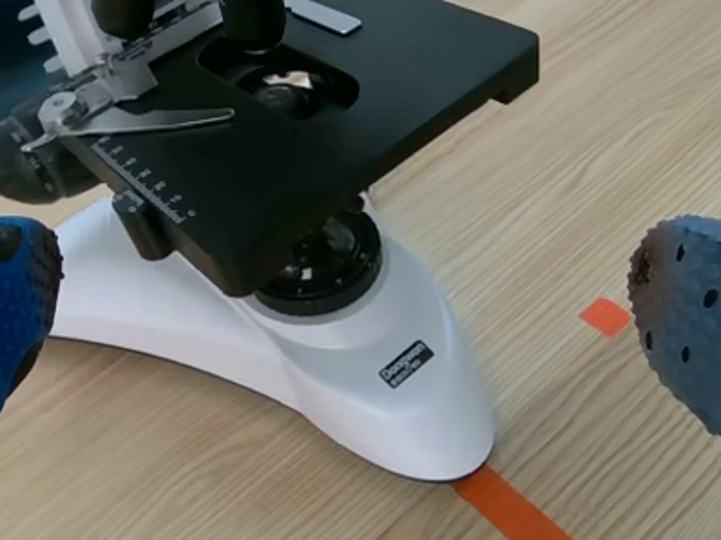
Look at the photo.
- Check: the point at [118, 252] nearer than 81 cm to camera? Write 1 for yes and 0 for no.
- 1
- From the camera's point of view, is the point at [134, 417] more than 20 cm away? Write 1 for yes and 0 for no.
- 1
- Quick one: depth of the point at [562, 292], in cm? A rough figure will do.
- 40 cm
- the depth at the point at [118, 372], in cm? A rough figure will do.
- 40 cm
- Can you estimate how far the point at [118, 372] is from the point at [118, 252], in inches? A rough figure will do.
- 3 in
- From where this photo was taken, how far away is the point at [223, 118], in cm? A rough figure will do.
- 24 cm
